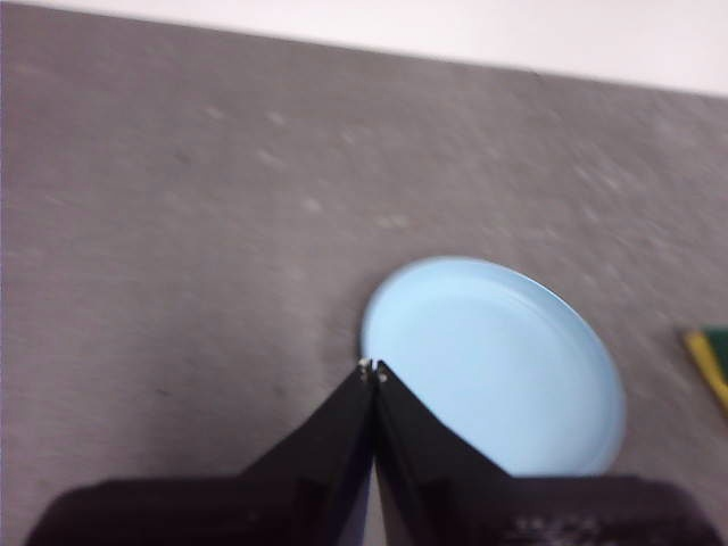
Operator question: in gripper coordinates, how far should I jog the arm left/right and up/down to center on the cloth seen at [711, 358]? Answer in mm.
Go 292 millimeters to the right and 154 millimeters down.

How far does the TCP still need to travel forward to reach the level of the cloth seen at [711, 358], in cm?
About 27.9 centimeters, forward only.

